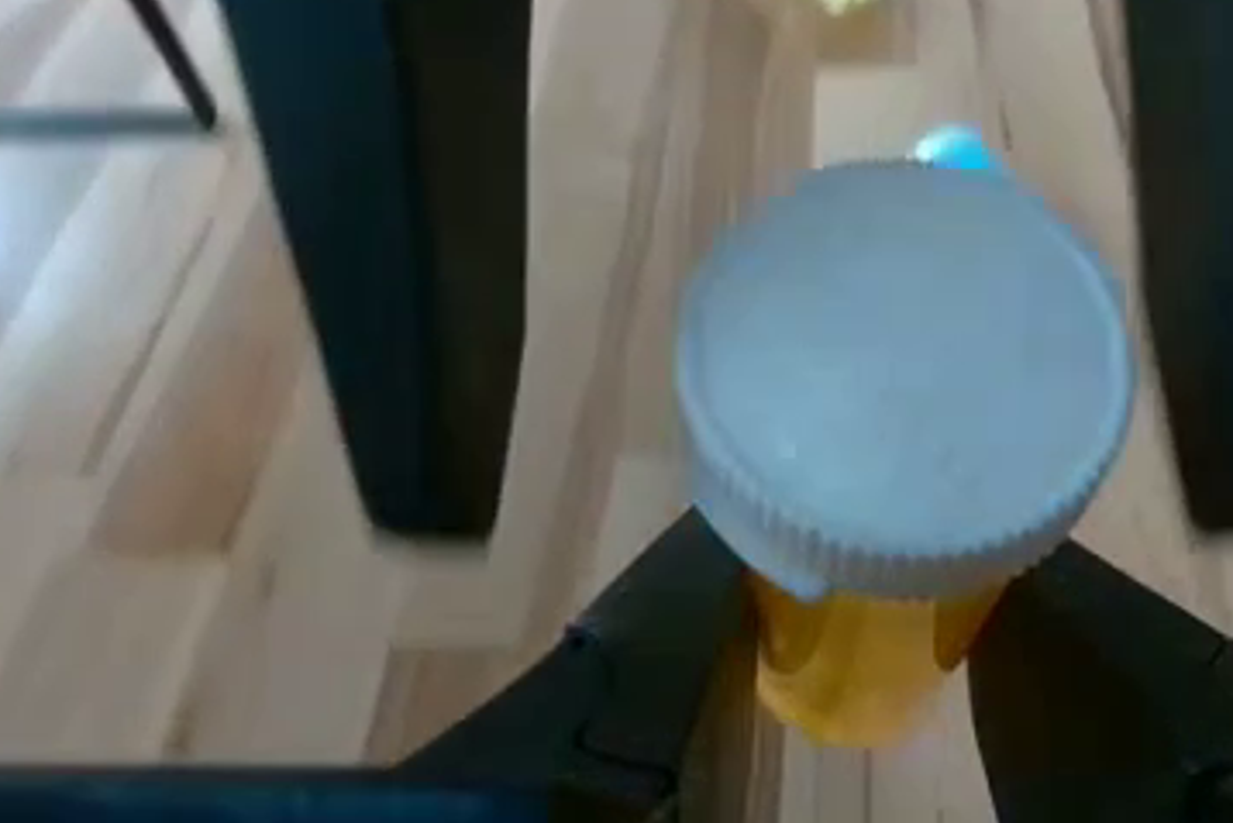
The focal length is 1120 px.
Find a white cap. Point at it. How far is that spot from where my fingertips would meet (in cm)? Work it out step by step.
Where the fingertips would meet: pixel (878, 552), depth ≈ 11.0 cm
White cap: pixel (900, 332), depth ≈ 6.5 cm
Forward = object depth - fingertip depth = 6.5 - 11.0 = -4.5 cm
Right of the fingertips ≈ -0.3 cm
Down from the fingertips ≈ -2.1 cm
Distance = sqrt(forward^2 + right^2 + down^2) = sqrt((-4.5)^2 + (-0.3)^2 + (-2.1)^2) = 5.0 cm
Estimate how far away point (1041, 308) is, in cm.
6.6
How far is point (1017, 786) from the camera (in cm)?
8.8
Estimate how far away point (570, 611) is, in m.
0.25
